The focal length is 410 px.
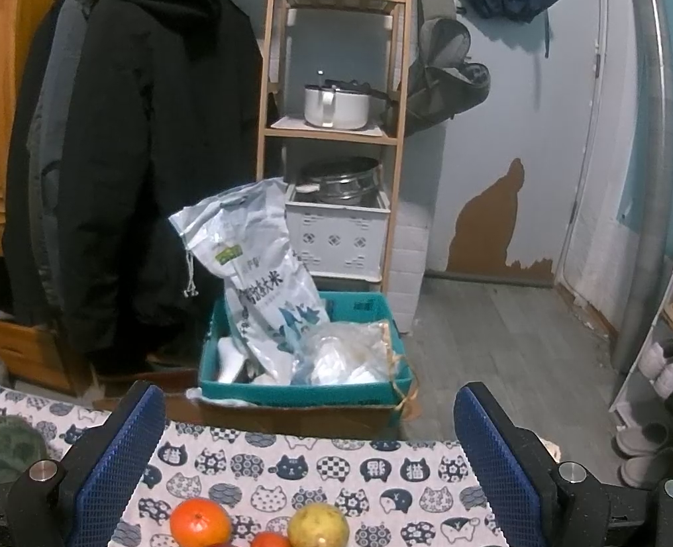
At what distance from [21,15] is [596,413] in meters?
1.832

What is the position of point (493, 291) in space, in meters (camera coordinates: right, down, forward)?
(0.706, 0.079, 1.740)

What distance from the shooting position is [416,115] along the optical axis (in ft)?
2.779

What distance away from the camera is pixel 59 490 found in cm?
6.1

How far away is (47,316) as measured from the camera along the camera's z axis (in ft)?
2.300

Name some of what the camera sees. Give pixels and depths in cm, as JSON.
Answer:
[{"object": "wooden shelf", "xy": [332, 135], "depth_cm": 80.5}, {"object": "teal crate", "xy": [303, 375], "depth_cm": 67.3}, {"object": "yellow fruit", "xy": [318, 529], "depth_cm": 34.3}]

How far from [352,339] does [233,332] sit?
0.208 metres

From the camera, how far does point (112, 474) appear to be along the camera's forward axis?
74 mm

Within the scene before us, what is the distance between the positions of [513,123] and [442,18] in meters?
0.907

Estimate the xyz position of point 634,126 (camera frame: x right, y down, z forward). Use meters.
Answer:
(1.224, -0.599, 1.262)

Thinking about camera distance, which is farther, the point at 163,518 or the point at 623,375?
the point at 623,375

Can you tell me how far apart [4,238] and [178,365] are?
1.720 feet

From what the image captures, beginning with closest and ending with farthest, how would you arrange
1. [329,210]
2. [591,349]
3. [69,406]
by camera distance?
[69,406], [329,210], [591,349]

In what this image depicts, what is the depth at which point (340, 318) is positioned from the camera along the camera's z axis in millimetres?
862

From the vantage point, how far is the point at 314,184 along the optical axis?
931 millimetres

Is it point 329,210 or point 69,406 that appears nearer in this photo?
point 69,406

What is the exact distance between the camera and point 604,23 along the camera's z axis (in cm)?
124.5

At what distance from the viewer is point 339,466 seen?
464 millimetres
